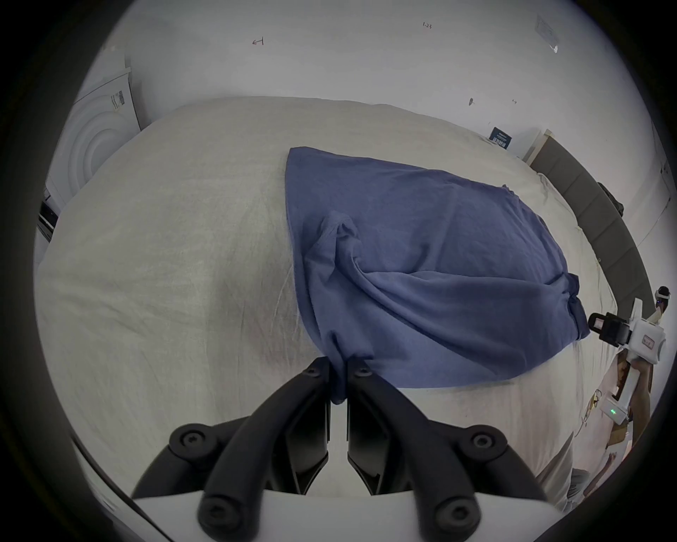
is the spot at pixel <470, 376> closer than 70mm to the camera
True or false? false
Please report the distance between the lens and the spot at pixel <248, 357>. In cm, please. 14.0cm
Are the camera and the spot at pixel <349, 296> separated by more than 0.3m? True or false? false
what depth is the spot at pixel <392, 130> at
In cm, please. 43.1cm
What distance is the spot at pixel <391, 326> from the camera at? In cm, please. 15.2cm
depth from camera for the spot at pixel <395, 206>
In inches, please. 9.6in
